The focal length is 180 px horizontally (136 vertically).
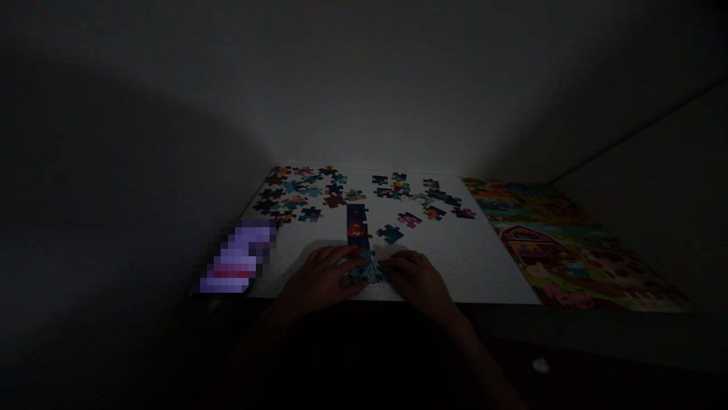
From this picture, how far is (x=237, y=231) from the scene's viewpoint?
12.35 inches

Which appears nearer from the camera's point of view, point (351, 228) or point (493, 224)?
point (351, 228)

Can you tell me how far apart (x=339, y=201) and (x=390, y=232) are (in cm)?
15.9

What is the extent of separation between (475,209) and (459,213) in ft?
0.196

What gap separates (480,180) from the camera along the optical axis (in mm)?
588

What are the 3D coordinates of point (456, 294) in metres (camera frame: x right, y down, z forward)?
(0.168, 0.207, 0.310)

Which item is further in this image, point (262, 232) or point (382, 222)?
point (382, 222)

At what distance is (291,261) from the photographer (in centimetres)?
32.3

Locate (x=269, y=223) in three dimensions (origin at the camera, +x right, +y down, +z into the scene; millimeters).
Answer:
(-183, 47, 355)

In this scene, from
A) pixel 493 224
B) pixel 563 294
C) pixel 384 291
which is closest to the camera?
pixel 384 291

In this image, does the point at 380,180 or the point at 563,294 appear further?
the point at 380,180

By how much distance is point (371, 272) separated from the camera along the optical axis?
1.045 feet

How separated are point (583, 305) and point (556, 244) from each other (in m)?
0.164

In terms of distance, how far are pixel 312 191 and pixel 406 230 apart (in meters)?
0.270

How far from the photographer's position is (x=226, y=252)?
298 millimetres

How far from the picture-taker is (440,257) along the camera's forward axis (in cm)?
35.6

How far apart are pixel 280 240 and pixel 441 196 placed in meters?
0.433

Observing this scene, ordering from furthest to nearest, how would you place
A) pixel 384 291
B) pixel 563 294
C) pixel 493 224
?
pixel 493 224
pixel 563 294
pixel 384 291

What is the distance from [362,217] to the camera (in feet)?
1.353

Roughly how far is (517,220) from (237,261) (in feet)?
2.120

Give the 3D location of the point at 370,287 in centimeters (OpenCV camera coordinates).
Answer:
(1.6, 18.2, 29.5)

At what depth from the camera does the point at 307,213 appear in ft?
1.341

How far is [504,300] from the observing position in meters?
0.311
